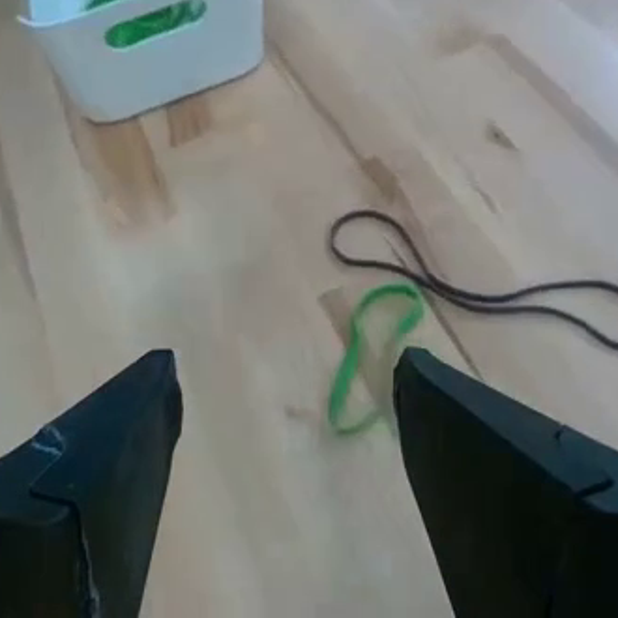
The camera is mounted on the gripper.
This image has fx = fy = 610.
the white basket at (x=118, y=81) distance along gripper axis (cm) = 27.7
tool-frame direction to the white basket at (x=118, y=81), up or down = up
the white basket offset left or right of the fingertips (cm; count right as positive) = -8.0
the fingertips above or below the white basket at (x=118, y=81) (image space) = below
